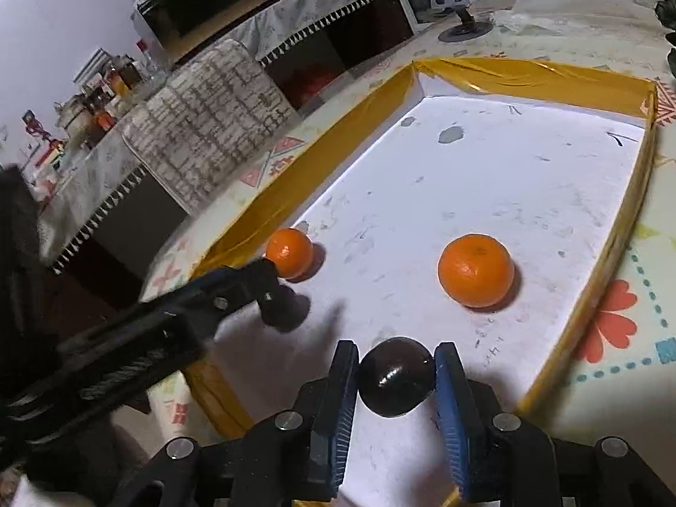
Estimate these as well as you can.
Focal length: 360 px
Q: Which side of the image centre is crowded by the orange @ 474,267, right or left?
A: right
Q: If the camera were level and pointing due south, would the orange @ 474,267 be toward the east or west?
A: west
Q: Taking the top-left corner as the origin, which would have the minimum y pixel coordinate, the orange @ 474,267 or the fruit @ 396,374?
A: the orange
